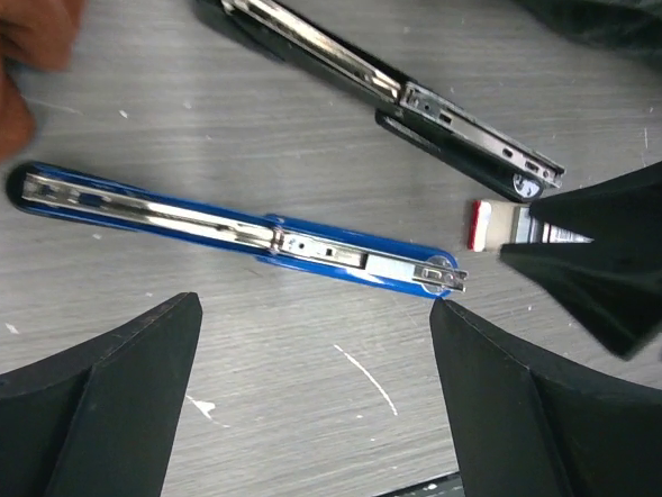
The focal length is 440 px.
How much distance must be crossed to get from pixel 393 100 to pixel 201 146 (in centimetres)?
12.5

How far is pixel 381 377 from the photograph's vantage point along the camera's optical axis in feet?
1.078

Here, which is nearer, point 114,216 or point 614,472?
point 614,472

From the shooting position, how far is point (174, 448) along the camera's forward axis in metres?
0.281

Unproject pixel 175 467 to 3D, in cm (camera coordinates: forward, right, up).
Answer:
(28.2, -10.2, -14.3)

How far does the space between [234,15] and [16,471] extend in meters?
0.249

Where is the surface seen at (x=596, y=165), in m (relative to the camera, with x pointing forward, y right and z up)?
(0.382, 0.228, 0.071)

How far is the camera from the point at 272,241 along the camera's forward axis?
0.266 m

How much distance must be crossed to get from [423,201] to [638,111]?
0.762ft

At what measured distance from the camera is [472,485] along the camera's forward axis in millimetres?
109

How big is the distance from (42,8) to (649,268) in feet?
0.844

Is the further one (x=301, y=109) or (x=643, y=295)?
(x=301, y=109)

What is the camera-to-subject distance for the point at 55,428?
0.066 metres

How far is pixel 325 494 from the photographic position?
321mm

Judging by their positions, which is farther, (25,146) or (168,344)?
(25,146)

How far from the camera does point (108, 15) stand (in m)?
0.246

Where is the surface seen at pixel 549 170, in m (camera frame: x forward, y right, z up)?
(0.330, 0.162, 0.058)

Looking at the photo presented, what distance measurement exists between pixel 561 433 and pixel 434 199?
0.889 feet

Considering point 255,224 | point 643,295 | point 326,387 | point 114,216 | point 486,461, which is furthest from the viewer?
point 326,387

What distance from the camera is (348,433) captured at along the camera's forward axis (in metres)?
0.324

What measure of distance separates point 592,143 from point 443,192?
0.155 meters

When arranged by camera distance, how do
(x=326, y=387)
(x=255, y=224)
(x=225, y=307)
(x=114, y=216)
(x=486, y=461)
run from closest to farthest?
(x=486, y=461) < (x=114, y=216) < (x=255, y=224) < (x=225, y=307) < (x=326, y=387)

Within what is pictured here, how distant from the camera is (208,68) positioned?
267mm
